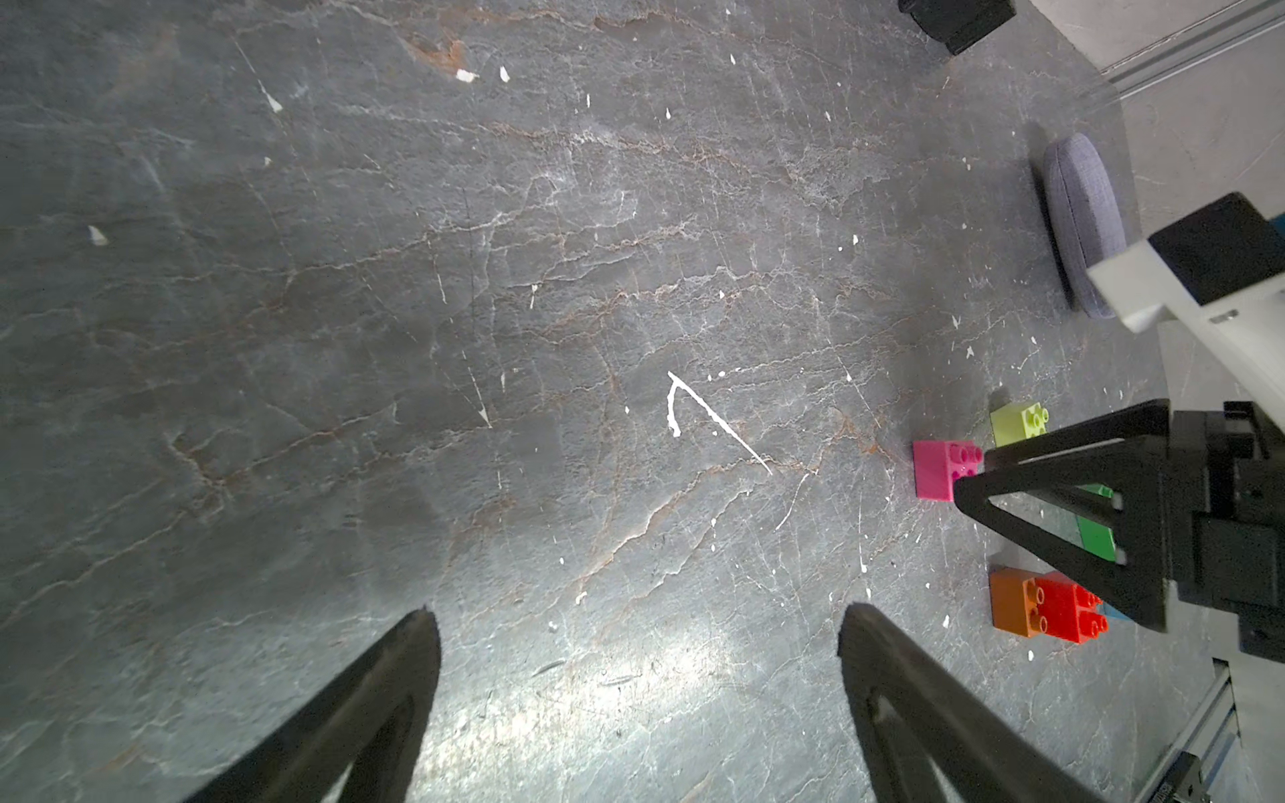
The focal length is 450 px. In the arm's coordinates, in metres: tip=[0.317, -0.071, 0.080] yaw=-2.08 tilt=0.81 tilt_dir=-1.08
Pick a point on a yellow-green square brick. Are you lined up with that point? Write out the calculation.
Yellow-green square brick: pixel (1019, 422)
Where the gripper would land if lowered vertically: (545, 577)
Gap right in the image ≈ 0.326 m
Gap up in the image ≈ 0.062 m
Image right, in the arm's axes = (cos(yaw), sin(yaw)) = (cos(-2.08), sin(-2.08)) = (-0.487, -0.873)
Image up, in the arm's axes = (-sin(yaw), cos(yaw)) = (0.873, -0.487)
Move = gap right × image right + gap up × image up = 0.326 × (-0.487, -0.873) + 0.062 × (0.873, -0.487) = (-0.105, -0.315) m
Goal = tip + move = (0.317, -0.071) + (-0.105, -0.315) = (0.212, -0.386) m
Length of the move = √((-0.105)² + (-0.315)²) = 0.332 m
Lined up (within 0.02 m)? 0.332 ≥ 0.02, so no
